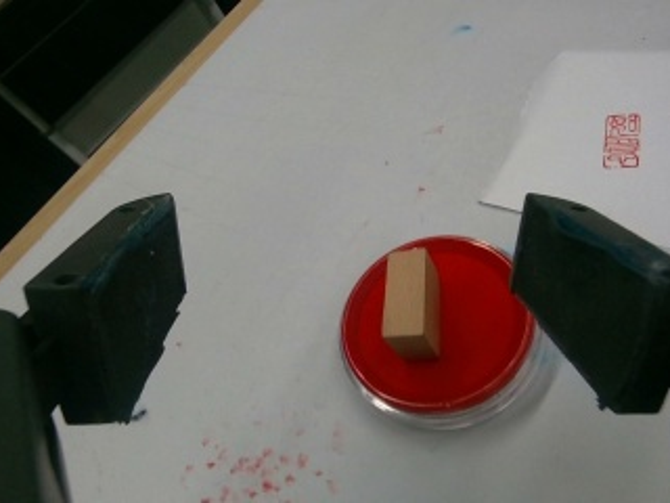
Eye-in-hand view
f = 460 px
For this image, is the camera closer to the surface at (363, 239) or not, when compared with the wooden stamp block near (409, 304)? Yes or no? no
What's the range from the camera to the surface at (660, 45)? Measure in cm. 22.6 centimeters
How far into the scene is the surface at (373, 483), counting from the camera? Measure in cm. 16.7 centimeters
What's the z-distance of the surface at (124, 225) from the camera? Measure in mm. 86 millimeters
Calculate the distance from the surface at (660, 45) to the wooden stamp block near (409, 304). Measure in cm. 19.3 centimeters
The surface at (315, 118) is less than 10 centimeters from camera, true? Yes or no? no
